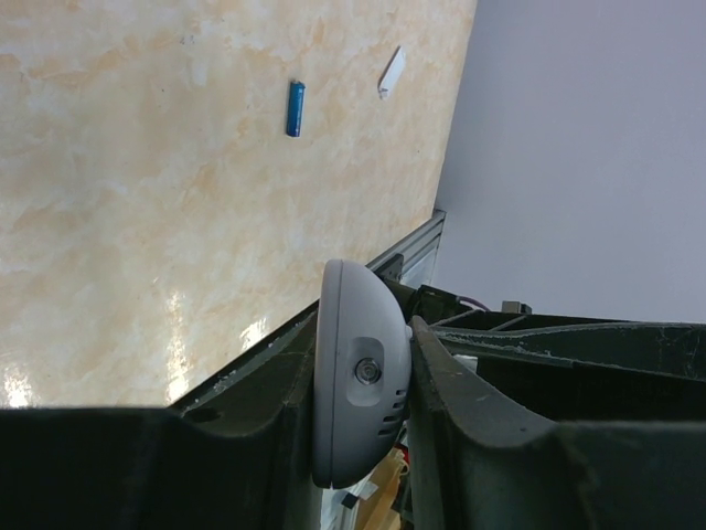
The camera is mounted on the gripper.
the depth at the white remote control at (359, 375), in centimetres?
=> approx. 9.8 centimetres
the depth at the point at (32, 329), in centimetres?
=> approx. 25.4 centimetres
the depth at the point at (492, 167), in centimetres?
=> approx. 84.3 centimetres
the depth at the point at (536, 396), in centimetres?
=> approx. 21.3 centimetres
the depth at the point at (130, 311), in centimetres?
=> approx. 31.0 centimetres
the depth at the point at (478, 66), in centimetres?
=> approx. 79.6 centimetres
